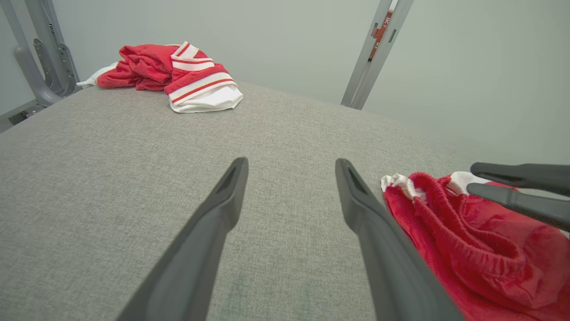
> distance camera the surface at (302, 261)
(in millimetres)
I'd say 178 millimetres.
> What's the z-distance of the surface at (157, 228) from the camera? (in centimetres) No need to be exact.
Somewhere near 17 centimetres.
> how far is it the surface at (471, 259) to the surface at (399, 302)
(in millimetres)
155 millimetres or so.
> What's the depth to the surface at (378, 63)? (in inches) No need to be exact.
About 26 inches.
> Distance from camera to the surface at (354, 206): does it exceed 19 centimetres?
No.
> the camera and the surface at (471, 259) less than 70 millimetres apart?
No.
